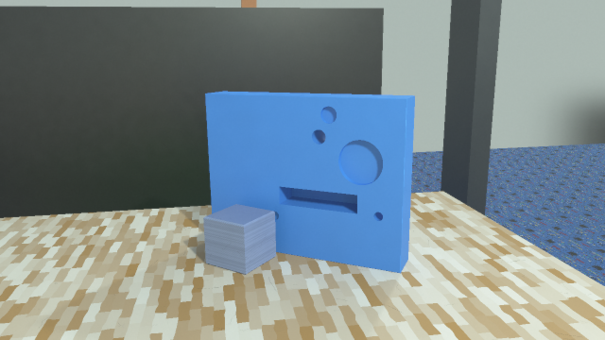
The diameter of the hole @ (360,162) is 4.3 centimeters.
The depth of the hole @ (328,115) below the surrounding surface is 0.4 centimeters.
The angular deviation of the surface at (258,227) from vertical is 0°.
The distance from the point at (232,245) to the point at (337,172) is 12.0 centimeters.
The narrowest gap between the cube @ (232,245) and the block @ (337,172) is 0.4 centimeters.
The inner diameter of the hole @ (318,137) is 1.4 centimeters.
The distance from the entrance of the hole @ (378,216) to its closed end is 0.8 centimeters.
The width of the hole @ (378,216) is 0.9 centimeters.
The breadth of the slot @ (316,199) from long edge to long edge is 1.9 centimeters.
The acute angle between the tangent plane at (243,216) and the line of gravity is 90°.
